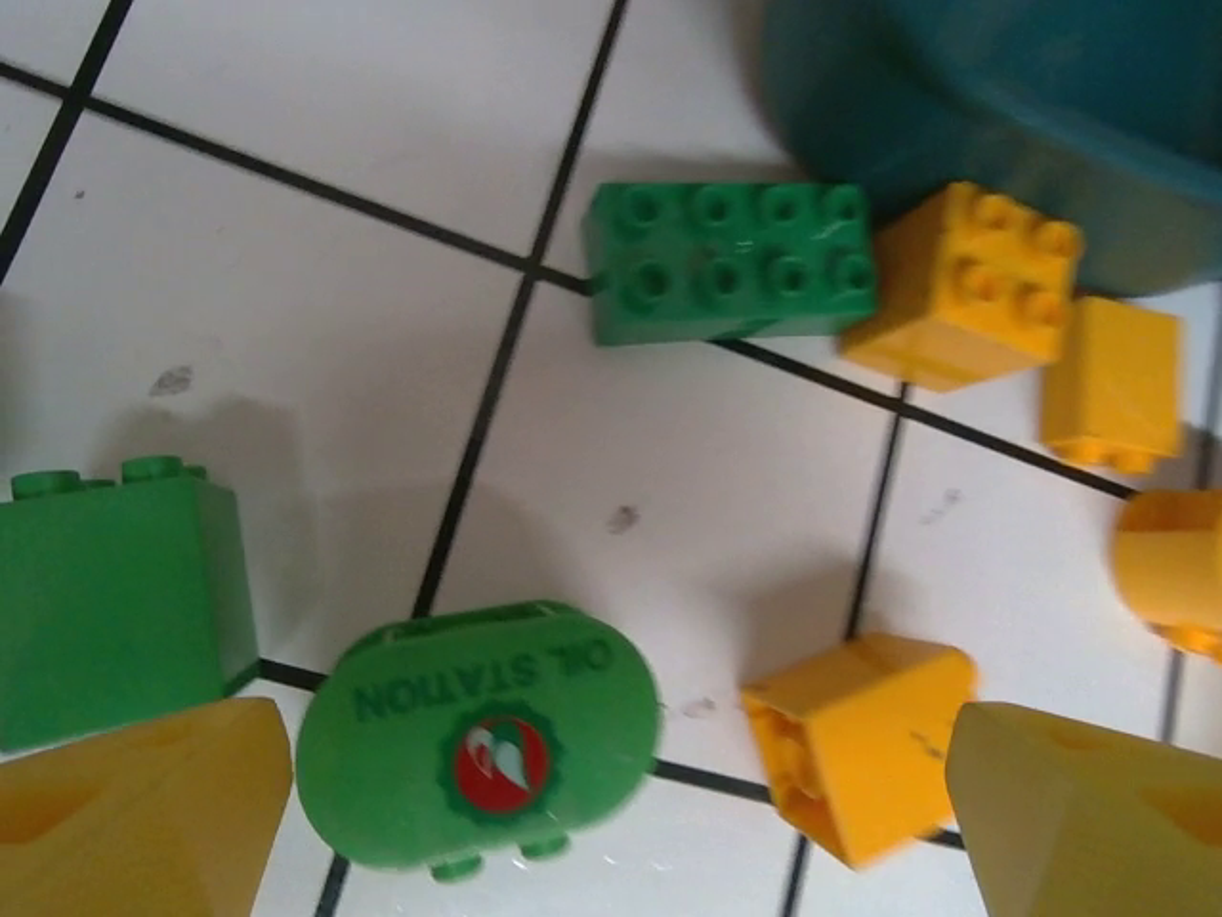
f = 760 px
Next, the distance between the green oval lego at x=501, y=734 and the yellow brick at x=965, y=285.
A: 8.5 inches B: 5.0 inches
B
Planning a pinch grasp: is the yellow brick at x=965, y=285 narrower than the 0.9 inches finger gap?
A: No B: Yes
A
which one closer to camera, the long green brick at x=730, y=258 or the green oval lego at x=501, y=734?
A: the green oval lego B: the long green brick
A
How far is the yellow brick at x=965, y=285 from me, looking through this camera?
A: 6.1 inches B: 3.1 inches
A
